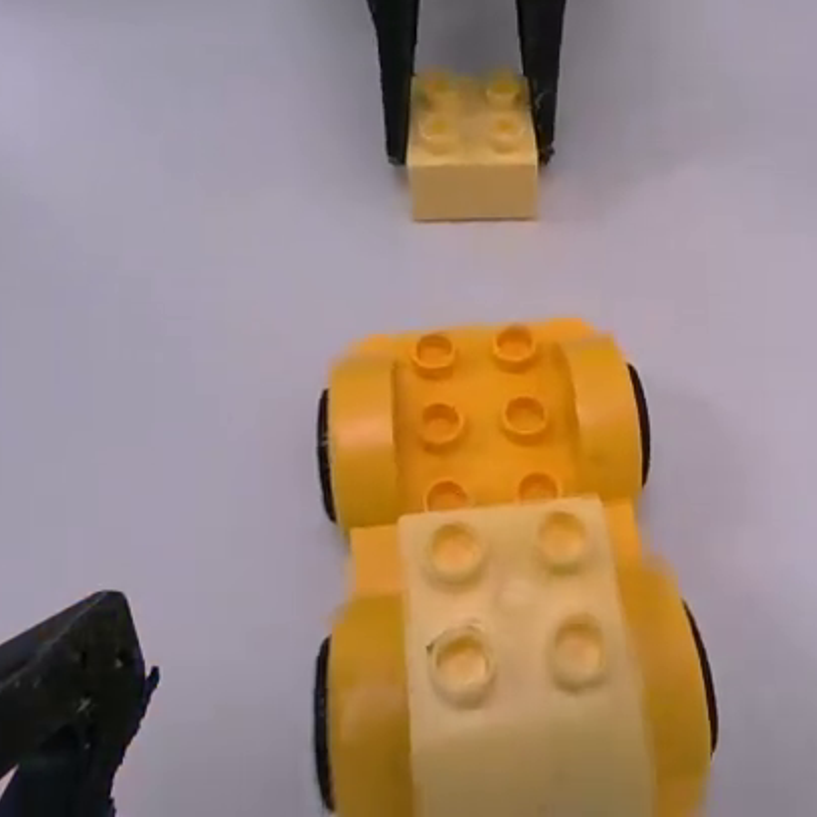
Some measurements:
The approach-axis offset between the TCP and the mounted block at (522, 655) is 0.8 centimeters.
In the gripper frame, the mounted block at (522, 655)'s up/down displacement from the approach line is 1.2 centimeters down.
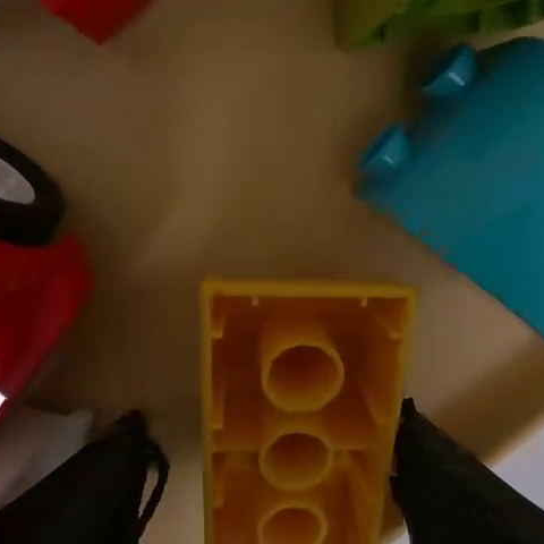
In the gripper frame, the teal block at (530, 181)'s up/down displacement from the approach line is 5.8 centimeters up.
